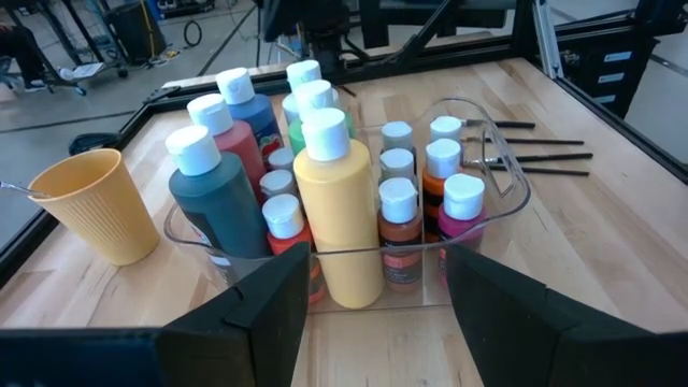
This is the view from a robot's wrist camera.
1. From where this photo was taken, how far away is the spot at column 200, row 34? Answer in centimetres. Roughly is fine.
about 404 centimetres
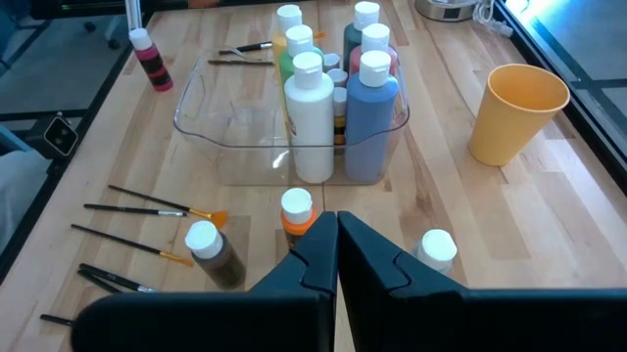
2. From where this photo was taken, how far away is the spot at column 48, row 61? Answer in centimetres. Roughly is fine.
about 209 centimetres
